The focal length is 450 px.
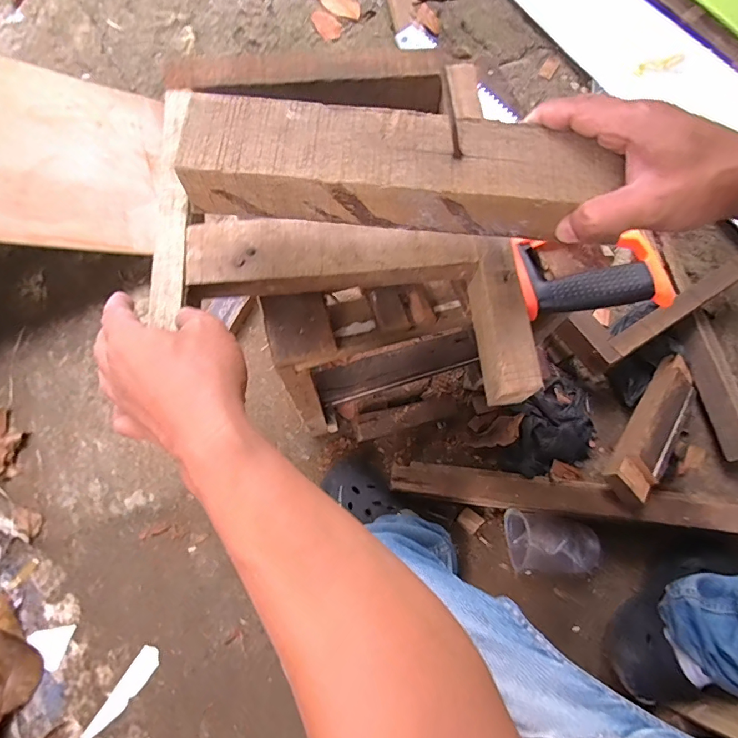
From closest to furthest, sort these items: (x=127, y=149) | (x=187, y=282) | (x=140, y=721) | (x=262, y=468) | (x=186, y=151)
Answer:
(x=262, y=468) < (x=186, y=151) < (x=187, y=282) < (x=140, y=721) < (x=127, y=149)

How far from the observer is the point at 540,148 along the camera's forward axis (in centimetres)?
29.6

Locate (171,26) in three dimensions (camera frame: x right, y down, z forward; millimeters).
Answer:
(-465, -806, 1049)

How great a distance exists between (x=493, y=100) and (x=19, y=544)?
0.911 m

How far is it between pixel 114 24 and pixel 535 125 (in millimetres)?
1223

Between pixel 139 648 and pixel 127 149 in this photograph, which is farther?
pixel 127 149

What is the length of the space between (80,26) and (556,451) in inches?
54.78

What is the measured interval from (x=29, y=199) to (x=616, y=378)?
3.459 ft

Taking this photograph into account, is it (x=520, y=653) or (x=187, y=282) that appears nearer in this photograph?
(x=520, y=653)

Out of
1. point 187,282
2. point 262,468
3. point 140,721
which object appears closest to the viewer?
point 262,468

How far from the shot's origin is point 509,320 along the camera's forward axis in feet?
1.184

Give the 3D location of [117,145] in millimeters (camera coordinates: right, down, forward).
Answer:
(-487, -433, 864)

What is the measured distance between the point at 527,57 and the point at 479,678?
4.073ft

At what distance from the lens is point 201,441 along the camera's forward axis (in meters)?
0.232

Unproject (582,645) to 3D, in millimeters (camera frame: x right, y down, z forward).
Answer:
(327, 423, 682)

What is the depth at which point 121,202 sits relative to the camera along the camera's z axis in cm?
81.8

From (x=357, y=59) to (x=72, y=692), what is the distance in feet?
2.931

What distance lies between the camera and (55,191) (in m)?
0.767

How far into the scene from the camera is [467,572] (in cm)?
71.4

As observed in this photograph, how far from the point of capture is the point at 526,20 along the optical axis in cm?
105.5

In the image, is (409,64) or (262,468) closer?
(262,468)

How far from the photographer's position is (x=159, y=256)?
377 mm

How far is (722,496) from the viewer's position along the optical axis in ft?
2.465
